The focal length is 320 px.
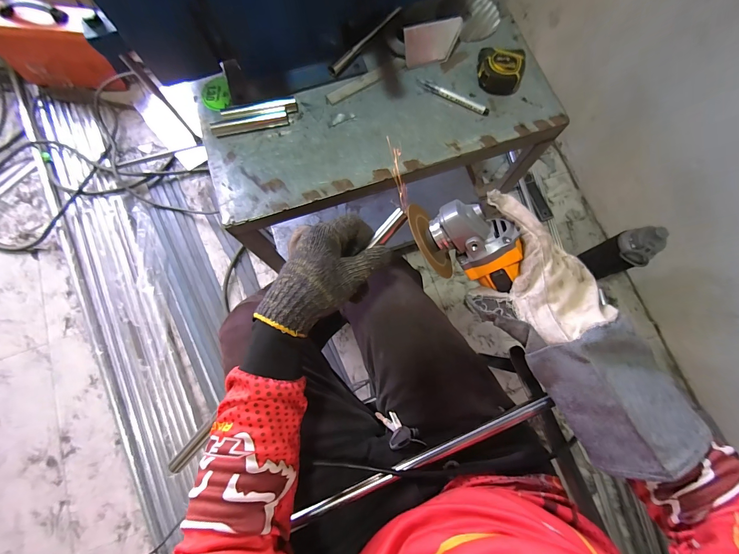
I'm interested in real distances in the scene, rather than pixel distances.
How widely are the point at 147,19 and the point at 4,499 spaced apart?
132.5 cm

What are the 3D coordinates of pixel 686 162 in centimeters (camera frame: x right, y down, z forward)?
(75.0, -27.0, 76.2)

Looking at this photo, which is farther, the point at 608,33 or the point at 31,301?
the point at 31,301

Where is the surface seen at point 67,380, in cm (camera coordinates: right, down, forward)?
(-90.7, 31.1, 96.7)

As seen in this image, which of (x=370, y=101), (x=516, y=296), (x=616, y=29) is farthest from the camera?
(x=616, y=29)

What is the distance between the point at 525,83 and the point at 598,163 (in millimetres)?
632

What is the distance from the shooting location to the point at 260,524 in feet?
0.893

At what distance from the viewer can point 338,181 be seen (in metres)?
0.531

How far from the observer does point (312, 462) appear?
0.377m

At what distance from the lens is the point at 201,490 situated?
0.280m

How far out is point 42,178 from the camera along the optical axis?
1.090 m

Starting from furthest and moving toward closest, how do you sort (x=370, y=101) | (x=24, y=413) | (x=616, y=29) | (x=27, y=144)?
(x=27, y=144) > (x=24, y=413) > (x=616, y=29) > (x=370, y=101)

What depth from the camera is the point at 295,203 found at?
522mm

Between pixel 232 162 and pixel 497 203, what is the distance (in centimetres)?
42.8

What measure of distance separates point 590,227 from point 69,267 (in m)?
1.725

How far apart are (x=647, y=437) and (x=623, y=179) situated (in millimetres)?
941

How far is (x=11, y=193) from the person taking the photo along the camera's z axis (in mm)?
1085

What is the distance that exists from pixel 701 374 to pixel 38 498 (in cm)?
191.6

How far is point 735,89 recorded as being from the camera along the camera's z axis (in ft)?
2.115

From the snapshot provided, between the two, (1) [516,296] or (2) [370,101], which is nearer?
(1) [516,296]

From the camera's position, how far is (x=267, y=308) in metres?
0.311

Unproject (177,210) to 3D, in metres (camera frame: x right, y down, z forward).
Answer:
(-0.648, -0.226, 1.087)

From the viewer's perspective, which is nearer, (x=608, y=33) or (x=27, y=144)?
(x=608, y=33)
